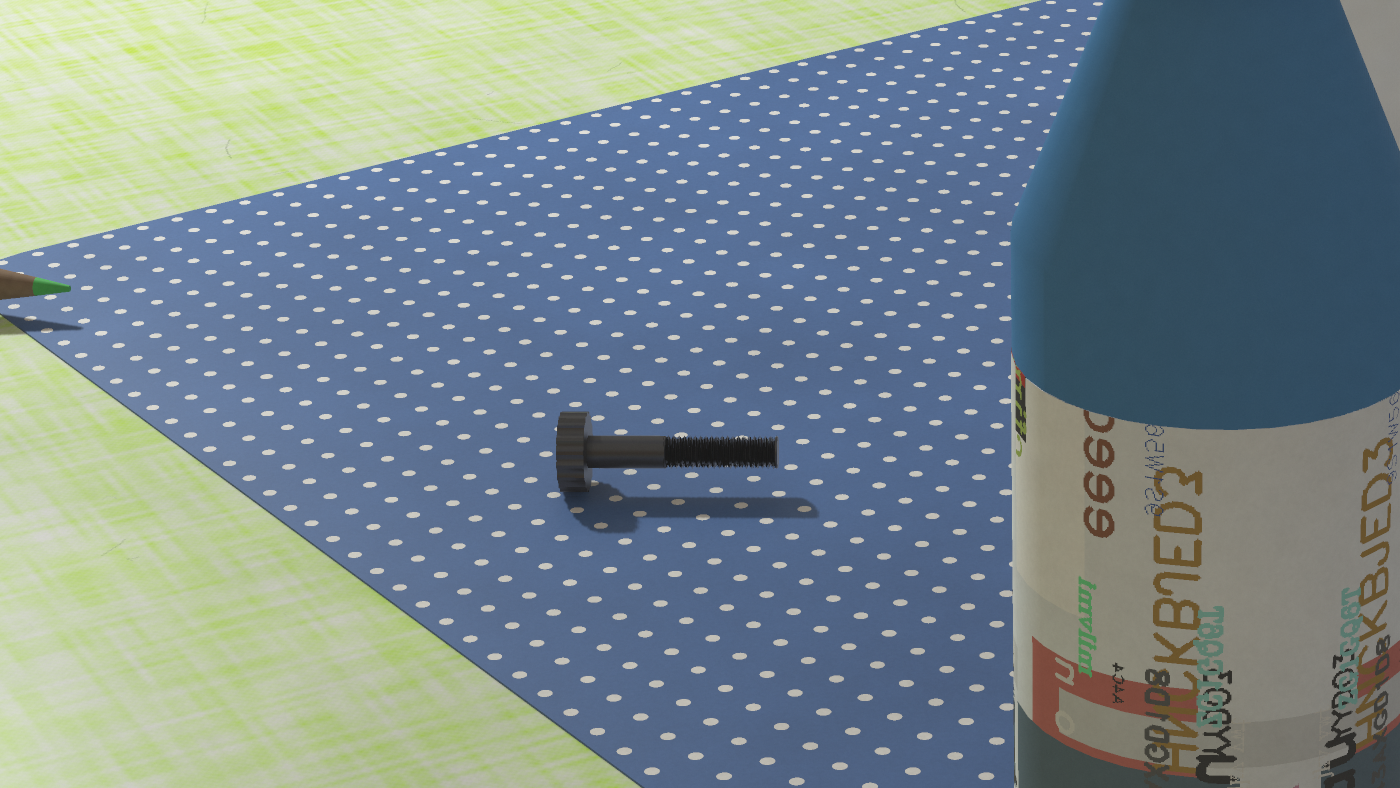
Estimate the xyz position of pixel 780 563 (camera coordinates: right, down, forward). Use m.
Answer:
(0.014, 0.029, 0.676)

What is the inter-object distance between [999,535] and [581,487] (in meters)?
0.075

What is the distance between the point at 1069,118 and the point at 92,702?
0.225m

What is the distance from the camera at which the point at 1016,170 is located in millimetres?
848

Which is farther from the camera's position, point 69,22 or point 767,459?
point 69,22

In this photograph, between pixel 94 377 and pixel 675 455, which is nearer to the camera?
pixel 675 455

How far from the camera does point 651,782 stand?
60.7 centimetres

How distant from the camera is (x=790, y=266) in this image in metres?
0.802

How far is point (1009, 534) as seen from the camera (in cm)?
68.3

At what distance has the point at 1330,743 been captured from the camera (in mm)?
500

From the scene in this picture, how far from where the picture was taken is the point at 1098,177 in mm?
480

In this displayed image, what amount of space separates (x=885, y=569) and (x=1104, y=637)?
176mm

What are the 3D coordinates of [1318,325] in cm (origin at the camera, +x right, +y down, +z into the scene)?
(7.4, -0.8, 47.6)

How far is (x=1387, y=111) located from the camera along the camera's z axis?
63.3cm

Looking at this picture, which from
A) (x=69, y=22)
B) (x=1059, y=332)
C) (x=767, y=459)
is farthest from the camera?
(x=69, y=22)

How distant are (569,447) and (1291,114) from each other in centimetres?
24.6

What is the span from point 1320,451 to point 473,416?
0.281 m

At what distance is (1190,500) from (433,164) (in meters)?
0.404

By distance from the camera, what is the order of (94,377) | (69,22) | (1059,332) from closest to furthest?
(1059,332)
(94,377)
(69,22)

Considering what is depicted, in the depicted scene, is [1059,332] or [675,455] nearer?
[1059,332]

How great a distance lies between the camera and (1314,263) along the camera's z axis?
1.557ft

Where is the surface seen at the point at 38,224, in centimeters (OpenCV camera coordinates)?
(-14.1, -3.6, 84.2)

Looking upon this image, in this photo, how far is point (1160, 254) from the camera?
475 mm
